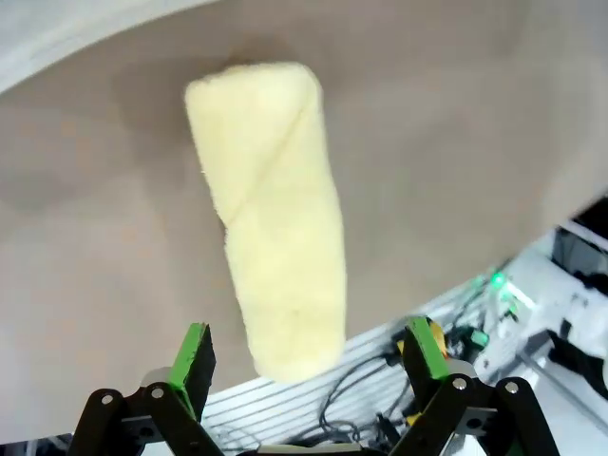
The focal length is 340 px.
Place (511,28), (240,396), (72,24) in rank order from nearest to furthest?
(72,24) < (511,28) < (240,396)

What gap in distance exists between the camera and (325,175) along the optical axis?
19.1 centimetres

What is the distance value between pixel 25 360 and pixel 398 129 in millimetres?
391

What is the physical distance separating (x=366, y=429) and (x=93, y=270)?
0.67 metres

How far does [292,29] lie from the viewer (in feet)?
0.70

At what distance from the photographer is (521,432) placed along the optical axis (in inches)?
2.69

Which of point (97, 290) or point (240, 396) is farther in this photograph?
point (240, 396)

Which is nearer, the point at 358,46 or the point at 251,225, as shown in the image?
the point at 251,225

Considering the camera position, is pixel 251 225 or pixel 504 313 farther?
pixel 504 313

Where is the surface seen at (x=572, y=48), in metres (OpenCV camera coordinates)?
(0.369, -0.253, 0.316)

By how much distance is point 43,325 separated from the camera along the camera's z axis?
0.730 feet

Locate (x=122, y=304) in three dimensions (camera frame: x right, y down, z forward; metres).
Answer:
(-0.142, 0.056, 0.242)

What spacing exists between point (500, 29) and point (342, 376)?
564mm

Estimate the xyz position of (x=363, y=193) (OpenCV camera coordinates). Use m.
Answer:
(0.050, -0.033, 0.280)

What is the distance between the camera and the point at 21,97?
163 millimetres

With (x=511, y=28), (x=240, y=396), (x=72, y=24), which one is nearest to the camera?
(x=72, y=24)

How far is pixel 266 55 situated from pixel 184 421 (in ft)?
0.72

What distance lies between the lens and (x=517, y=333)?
64.3 centimetres

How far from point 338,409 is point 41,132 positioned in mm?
638

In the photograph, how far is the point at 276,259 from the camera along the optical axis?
198mm

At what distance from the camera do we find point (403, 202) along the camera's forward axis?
0.974 ft

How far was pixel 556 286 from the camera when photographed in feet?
1.76

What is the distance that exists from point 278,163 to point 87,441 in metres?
0.15
